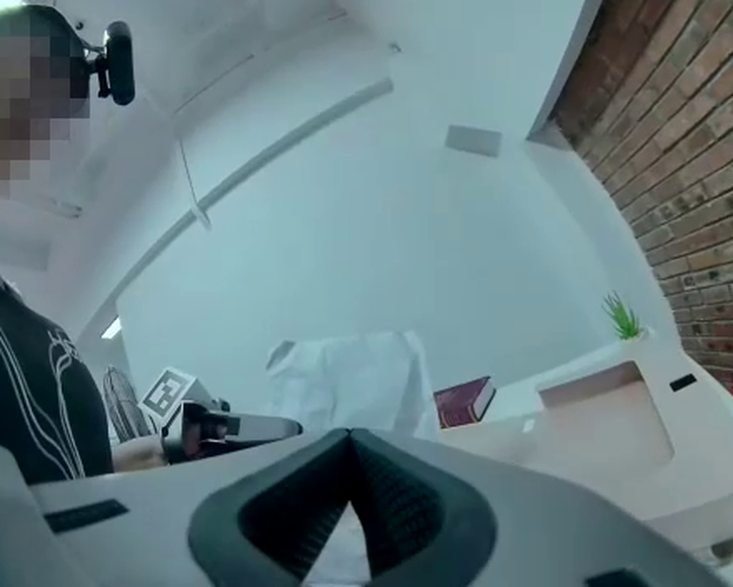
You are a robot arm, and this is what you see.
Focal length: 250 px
- Tell me if the surface at (294, 426) is farther away than the surface at (250, 105). Answer yes or no.
= no
- Find the distance between the surface at (250, 105) and the surface at (277, 192). Use centimetres. No need to be exact. Number only.
= 66
- Quick sanity check: the surface at (304, 337) more than 200 centimeters out from the camera? Answer yes or no.
= no
